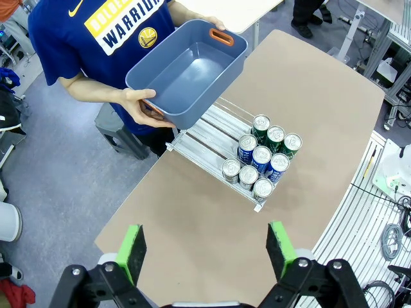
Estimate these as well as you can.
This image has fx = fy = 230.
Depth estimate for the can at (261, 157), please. Around 60.9 cm.
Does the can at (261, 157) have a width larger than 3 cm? yes
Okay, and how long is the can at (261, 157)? Roughly 6.9 cm.
